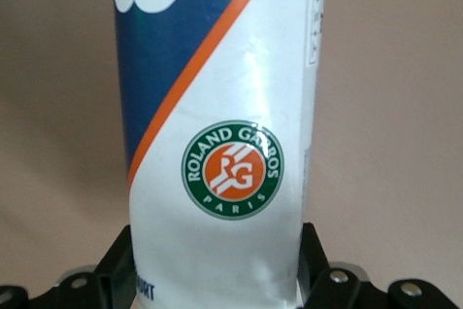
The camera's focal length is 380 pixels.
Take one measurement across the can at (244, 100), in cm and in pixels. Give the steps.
Physical size ≈ 5.9 cm
Edge pixels: (121, 100), (314, 100)
Apparent size = 314 − 121 = 193 px
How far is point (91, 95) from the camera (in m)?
0.26
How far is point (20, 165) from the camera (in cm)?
25.4
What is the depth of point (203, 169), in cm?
10.9
